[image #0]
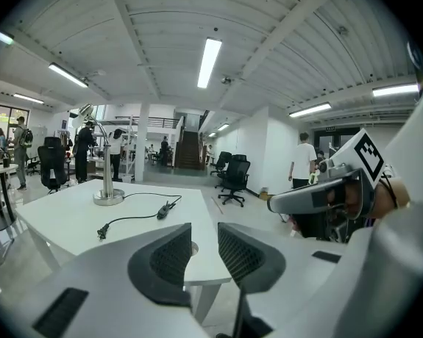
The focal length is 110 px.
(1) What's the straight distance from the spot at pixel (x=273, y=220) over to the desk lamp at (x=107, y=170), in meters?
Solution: 2.59 metres.
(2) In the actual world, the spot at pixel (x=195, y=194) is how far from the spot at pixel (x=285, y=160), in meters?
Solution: 3.60 metres.
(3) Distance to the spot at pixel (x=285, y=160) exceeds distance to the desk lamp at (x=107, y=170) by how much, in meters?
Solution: 2.87 metres.
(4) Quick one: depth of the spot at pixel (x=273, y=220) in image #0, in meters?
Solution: 2.00 metres.
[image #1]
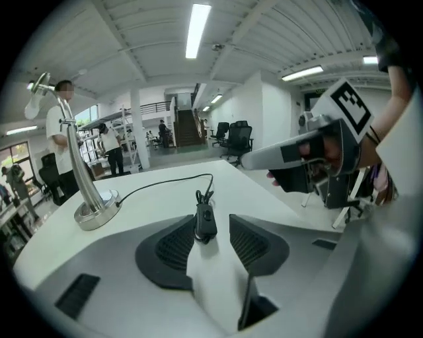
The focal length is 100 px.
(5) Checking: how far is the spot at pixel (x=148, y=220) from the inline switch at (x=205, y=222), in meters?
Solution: 0.13 metres.
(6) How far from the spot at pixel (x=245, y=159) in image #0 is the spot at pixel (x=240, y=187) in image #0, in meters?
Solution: 0.67 metres.
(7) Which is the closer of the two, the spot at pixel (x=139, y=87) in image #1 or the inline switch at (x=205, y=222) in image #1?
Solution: The inline switch at (x=205, y=222) in image #1.
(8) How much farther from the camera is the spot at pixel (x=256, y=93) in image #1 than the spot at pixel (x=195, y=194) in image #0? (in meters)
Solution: 1.85 metres.
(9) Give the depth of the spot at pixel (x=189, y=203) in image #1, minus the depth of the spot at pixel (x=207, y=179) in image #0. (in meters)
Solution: -3.67 metres.
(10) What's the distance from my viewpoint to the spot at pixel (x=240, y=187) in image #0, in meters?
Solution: 2.52 metres.
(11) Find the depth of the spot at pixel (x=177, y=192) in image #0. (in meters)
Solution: 0.65 metres.
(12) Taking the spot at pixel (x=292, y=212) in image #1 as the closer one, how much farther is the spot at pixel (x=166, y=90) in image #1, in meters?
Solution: 5.26 metres.
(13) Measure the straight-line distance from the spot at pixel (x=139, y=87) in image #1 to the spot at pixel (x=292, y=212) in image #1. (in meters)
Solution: 3.94 metres.
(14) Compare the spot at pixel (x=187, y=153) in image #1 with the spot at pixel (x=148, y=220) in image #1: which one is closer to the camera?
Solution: The spot at pixel (x=148, y=220) in image #1.
